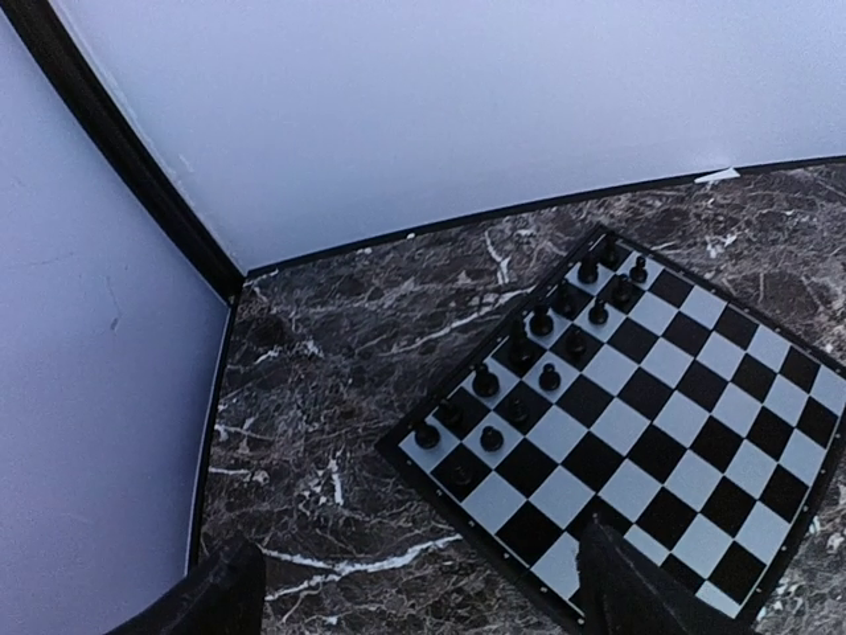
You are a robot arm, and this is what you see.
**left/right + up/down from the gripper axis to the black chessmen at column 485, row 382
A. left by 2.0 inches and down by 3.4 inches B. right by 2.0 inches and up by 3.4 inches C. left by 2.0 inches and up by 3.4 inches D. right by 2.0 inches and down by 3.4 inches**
D

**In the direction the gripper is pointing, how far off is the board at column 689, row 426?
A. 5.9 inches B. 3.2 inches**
A

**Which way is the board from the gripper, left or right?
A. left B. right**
B

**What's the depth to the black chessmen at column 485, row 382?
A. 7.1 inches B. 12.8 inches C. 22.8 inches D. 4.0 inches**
B

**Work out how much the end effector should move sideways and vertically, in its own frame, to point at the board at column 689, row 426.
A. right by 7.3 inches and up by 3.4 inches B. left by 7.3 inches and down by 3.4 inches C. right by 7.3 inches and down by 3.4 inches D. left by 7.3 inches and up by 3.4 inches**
C

